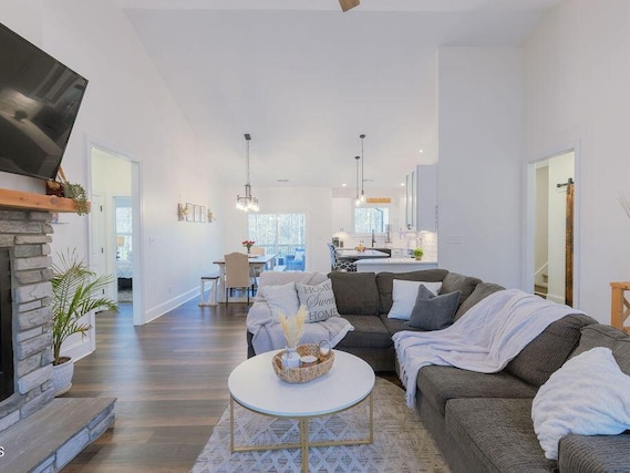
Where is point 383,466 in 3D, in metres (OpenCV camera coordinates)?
(0.38, 1.27, 1.77)

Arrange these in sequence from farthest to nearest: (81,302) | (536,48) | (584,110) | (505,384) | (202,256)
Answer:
(202,256) > (536,48) > (584,110) > (81,302) > (505,384)

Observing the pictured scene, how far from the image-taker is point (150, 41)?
4380 millimetres

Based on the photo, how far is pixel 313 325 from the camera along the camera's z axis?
2918mm

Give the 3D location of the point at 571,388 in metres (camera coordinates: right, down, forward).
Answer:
(1.01, 0.60, 1.25)

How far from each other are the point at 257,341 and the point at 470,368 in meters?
1.66

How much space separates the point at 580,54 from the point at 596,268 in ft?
7.37

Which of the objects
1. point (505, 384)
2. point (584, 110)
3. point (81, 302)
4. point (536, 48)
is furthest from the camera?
point (536, 48)

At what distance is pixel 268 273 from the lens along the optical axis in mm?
3516

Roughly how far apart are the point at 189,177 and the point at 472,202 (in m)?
5.04

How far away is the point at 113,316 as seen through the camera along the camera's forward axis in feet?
16.2

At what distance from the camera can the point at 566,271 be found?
4820 mm

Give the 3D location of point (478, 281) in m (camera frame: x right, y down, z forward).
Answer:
(1.51, 0.42, 2.95)

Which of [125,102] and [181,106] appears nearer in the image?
[125,102]

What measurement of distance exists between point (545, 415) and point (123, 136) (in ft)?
15.6

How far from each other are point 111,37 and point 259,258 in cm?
410

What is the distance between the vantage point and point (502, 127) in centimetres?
428

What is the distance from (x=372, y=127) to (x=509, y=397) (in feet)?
17.4

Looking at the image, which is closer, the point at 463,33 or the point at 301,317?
the point at 301,317

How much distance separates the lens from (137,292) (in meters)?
4.53

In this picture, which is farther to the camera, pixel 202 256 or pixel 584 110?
pixel 202 256

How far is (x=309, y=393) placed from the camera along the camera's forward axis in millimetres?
1679

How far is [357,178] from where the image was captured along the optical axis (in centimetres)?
865
